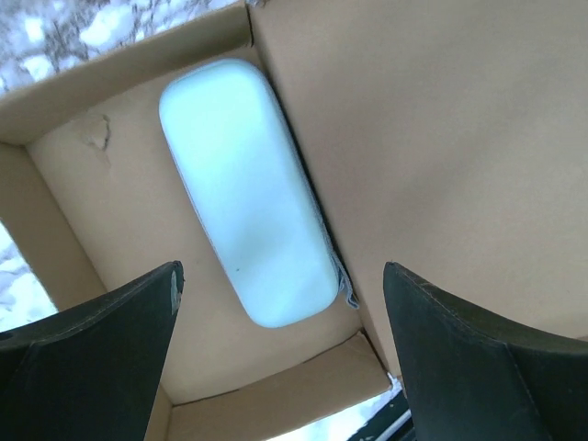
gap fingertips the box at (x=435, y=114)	13.3 centimetres.
